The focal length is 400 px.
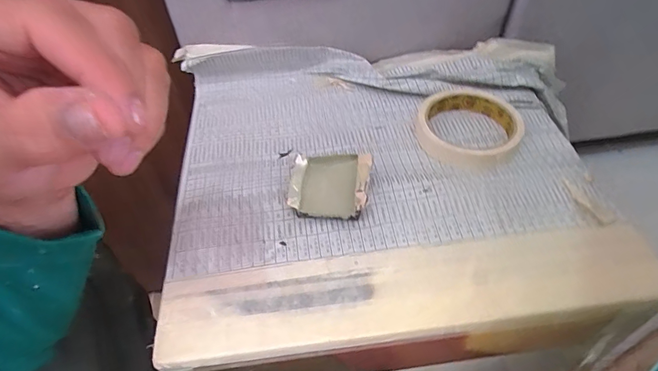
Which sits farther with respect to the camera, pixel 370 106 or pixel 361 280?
pixel 370 106

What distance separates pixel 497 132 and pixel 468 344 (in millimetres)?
195

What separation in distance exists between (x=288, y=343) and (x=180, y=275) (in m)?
0.09

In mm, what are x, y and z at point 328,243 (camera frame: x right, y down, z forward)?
(0, 43, 302)

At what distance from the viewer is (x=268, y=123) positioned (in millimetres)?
398

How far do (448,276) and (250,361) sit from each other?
0.473 feet

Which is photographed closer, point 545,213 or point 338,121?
point 545,213

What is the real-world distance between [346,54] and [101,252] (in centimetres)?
34.3

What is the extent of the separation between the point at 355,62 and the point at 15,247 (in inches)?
13.04

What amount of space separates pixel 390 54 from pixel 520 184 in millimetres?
209

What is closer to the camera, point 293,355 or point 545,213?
point 293,355

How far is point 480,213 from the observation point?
0.31 m

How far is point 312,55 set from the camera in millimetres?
429

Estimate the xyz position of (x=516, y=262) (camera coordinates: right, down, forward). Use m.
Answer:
(0.133, 0.055, 0.285)

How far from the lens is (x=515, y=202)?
315 mm

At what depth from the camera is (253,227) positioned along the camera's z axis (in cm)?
31.2

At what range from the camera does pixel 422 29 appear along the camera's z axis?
0.43 meters

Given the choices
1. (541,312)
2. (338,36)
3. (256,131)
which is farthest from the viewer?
(338,36)

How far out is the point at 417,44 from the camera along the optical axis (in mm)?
443

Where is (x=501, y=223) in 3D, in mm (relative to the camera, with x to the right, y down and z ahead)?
(129, 29, 303)

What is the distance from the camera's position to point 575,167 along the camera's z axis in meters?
0.34

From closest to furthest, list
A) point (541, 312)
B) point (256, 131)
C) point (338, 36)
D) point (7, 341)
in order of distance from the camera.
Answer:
point (541, 312) → point (7, 341) → point (256, 131) → point (338, 36)

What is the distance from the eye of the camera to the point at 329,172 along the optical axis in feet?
1.08
